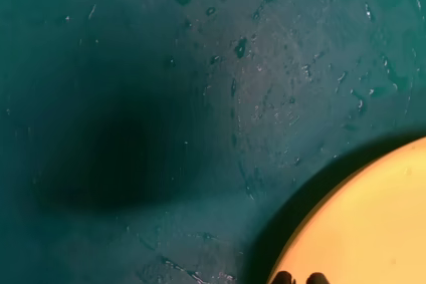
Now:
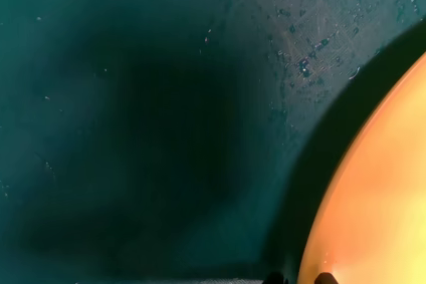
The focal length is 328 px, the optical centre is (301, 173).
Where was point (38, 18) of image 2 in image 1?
[129, 24]
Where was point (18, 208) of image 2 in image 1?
[94, 162]
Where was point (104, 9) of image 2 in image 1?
[175, 21]
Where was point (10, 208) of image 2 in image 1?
[88, 161]
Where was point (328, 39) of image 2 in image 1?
[324, 51]
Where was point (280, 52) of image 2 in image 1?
[292, 58]
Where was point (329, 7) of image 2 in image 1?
[325, 30]
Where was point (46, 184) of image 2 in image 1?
[117, 144]
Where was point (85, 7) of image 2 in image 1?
[162, 18]
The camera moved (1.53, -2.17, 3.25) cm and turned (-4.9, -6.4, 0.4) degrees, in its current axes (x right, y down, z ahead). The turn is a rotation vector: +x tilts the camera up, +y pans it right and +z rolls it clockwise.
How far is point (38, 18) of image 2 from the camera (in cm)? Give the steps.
Match in image 1: (129, 24)
Lens distortion: small
Corrected for the turn = (129, 24) rotated by (4.9, 6.4, -0.4) degrees = (166, -1)
Parallax in x = 166 - 38 = 128 px
Pixels from centre = 166 - 301 = -135 px
Depth = (focal length × move right - pixels from centre × move ahead) / parallax = (328 × 1.53 - (-135) × 3.25) / 128 = (501.84 - (-438.75)) / 128 = 940.59 / 128 = 7.3 cm
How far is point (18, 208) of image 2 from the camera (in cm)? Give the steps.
Match in image 1: (94, 162)
Lens distortion: small
Corrected for the turn = (94, 162) rotated by (4.9, 6.4, -0.4) degrees = (141, 137)
Parallax in x = 141 - 18 = 123 px
Pixels from centre = 141 - 301 = -160 px
Depth = (focal length × move right - pixels from centre × move ahead) / parallax = (328 × 1.53 - (-160) × 3.25) / 123 = (501.84 - (-520)) / 123 = 1021.84 / 123 = 8.3 cm
